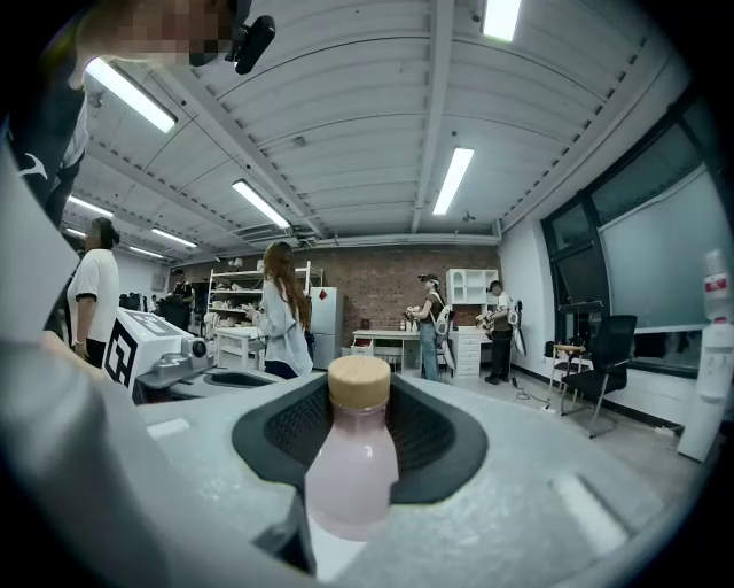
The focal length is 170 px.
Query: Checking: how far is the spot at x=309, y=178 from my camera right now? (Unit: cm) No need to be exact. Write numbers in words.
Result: Two hundred nine centimetres
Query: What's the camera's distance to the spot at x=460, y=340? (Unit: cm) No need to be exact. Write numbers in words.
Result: Two hundred forty-four centimetres
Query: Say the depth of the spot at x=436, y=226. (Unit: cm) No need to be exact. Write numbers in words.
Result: Three hundred thirty-four centimetres
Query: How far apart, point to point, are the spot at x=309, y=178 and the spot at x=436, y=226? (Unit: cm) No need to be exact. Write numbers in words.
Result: Two hundred fifty-eight centimetres
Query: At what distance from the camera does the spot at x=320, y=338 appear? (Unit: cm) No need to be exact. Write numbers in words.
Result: Two hundred ninety-seven centimetres
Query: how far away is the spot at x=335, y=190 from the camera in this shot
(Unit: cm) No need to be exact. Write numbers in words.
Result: Two hundred thirty-six centimetres
